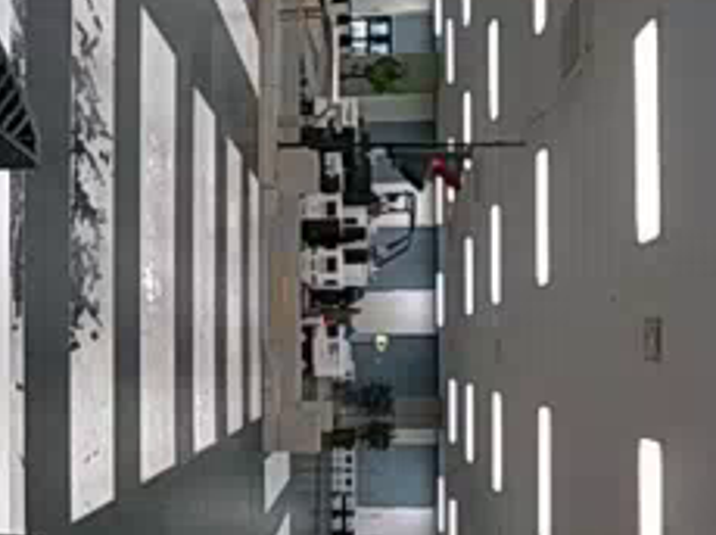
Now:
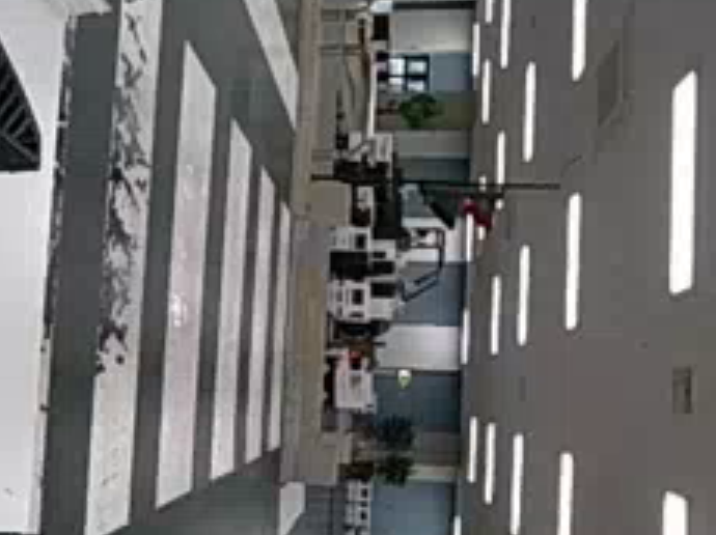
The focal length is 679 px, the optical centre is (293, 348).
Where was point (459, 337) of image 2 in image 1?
[434, 300]
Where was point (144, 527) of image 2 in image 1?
[131, 501]
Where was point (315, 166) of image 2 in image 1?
[282, 133]
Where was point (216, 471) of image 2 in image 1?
[199, 443]
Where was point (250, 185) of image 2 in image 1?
[216, 155]
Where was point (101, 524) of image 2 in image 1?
[87, 499]
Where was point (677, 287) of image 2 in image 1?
[644, 237]
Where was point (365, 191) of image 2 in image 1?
[333, 157]
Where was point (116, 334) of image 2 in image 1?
[89, 309]
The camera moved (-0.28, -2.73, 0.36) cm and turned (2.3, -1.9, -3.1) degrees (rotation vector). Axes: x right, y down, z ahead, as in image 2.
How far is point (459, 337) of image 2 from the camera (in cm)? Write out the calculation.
In image 1: (434, 300)
Lens distortion: small
Corrected for the turn = (434, 300) rotated by (-2.3, 1.9, 3.1) degrees = (459, 335)
Parallax in y = 335 - 337 = -2 px, too small to triangulate
Estimated depth ≈ 1377.8 cm
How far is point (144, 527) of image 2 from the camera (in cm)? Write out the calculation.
In image 1: (131, 501)
Lens distortion: small
Corrected for the turn = (131, 501) rotated by (-2.3, 1.9, 3.1) degrees = (144, 520)
Parallax in y = 520 - 527 = -7 px, too small to triangulate
Estimated depth ≈ 298.9 cm
